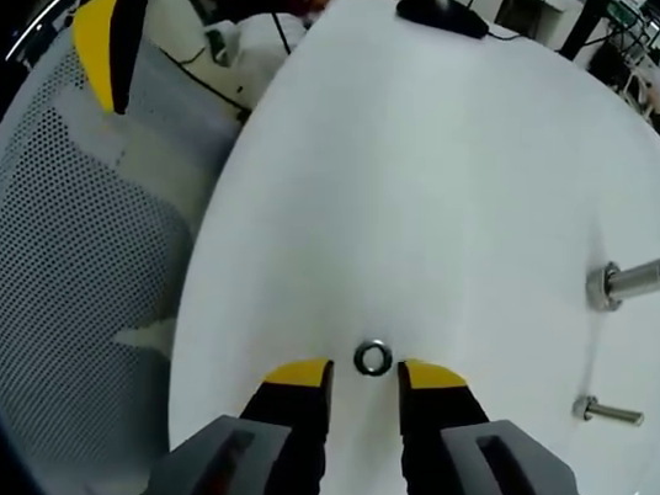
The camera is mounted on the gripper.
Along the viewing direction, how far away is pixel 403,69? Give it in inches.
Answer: About 6.9 in.
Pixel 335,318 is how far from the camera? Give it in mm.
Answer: About 128 mm.
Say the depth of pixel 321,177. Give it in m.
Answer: About 0.150 m.
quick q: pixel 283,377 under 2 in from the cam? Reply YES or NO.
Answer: NO.
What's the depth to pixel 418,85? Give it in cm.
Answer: About 16.8 cm.
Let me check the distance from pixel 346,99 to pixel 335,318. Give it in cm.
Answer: About 14.9 cm.
